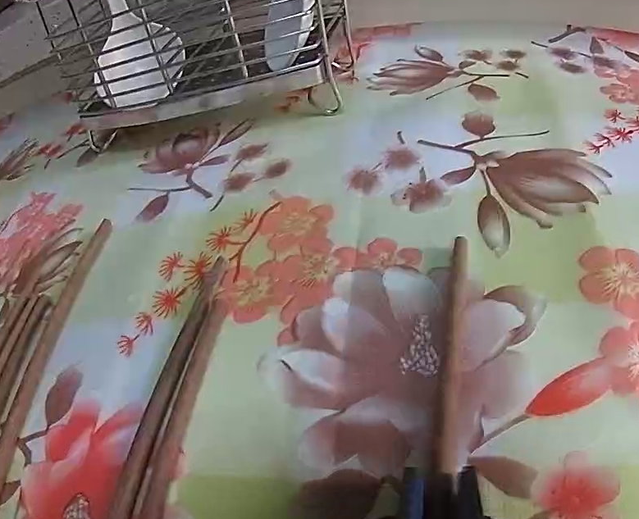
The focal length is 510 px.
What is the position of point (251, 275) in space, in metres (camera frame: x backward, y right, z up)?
(-0.191, -0.026, -0.006)

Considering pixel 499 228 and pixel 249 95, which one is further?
pixel 249 95

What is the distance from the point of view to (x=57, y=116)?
1.253 feet

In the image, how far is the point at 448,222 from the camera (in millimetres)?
188

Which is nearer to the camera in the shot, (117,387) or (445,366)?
(445,366)

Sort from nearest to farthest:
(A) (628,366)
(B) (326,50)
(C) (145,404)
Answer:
(A) (628,366), (C) (145,404), (B) (326,50)

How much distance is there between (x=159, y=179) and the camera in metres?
0.257

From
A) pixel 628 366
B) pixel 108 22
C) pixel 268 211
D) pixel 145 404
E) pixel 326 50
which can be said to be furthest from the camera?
pixel 108 22

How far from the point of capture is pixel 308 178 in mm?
225

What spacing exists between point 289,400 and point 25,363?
0.131 meters

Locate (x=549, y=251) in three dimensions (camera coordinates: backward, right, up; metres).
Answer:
(-0.168, 0.082, 0.005)

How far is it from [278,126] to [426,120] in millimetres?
77

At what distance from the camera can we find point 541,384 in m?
0.134

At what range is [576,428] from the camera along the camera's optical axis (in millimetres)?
122

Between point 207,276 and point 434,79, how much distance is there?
0.168m

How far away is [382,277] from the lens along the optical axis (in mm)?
176

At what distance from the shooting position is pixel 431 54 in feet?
0.968

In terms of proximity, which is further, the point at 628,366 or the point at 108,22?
the point at 108,22

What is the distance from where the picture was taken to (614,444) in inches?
4.54

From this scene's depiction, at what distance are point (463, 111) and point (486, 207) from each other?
2.95 inches

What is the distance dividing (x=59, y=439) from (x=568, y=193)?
219 mm

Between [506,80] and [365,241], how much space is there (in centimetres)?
14.5

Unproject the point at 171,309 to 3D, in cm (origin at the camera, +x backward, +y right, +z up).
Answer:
(-19.0, -5.8, -1.7)
